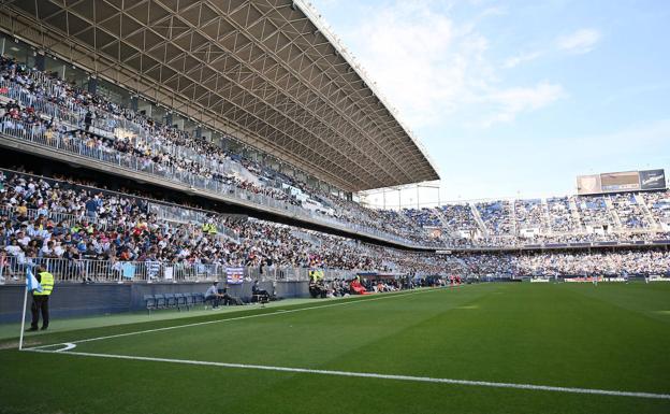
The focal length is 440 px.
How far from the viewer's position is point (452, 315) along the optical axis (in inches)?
571

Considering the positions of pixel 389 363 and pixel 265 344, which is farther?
pixel 265 344

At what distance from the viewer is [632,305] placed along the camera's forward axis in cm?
1702

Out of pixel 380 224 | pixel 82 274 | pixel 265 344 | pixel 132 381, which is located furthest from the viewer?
pixel 380 224

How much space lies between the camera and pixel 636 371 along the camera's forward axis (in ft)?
19.6

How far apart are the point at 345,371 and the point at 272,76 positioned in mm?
32167

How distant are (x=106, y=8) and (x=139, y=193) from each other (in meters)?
11.0

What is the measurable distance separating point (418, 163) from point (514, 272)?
26470mm

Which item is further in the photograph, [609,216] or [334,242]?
[609,216]

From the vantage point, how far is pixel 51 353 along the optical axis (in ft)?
27.0

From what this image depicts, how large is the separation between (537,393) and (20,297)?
1512 centimetres

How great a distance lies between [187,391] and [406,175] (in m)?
64.3

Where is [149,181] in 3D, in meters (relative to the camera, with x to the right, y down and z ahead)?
(-11.08, -1.54, 26.33)

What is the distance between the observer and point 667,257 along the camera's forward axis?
69312 millimetres

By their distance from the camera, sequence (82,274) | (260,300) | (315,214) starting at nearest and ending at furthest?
(82,274)
(260,300)
(315,214)

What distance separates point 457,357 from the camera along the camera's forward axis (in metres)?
7.21

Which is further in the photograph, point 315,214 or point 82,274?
point 315,214

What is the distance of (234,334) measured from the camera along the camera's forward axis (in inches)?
418

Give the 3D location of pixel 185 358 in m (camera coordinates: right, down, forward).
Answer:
(-2.59, 2.62, 7.62)

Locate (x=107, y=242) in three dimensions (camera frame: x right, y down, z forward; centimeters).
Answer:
(-966, 151, 1872)

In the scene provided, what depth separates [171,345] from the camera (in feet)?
29.7

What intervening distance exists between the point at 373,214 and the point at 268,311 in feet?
178

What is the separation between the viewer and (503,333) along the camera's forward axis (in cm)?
977
